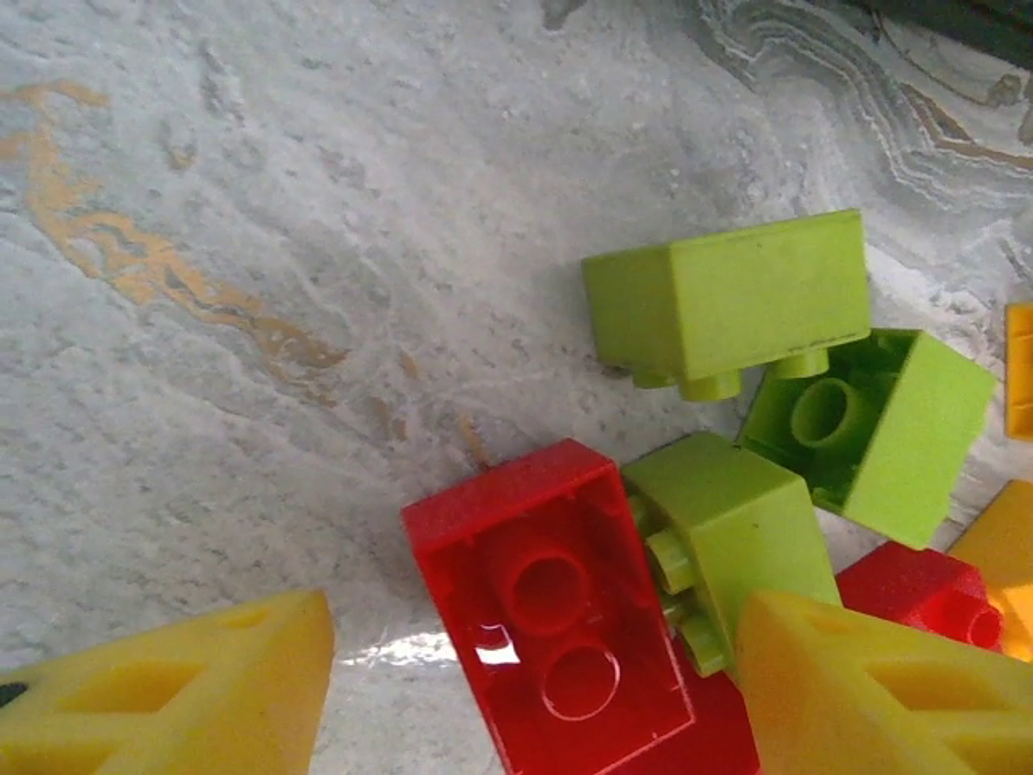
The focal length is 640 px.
Input: Before I go further, how long is the lime green lego at column 698, row 310? Tell me briefly.
Output: around 0.042 m
Input: To grasp the lime green lego at column 698, row 310, what opening width is needed? Tell me briefly.
Output: Around 0.019 m, I'd say.
Input: Please determine how far apart the lime green lego at column 698, row 310 and the red lego at column 528, row 552 are. Tell me briefly.
Output: Straight line: 0.042 m.
Input: i need the depth for the lime green lego at column 698, row 310
Answer in a sentence.
Output: The camera is 0.086 m from the lime green lego at column 698, row 310.
Input: Give the depth of the red lego at column 528, row 552 relative to the camera. Tell me briefly.
Output: Roughly 0.094 m.
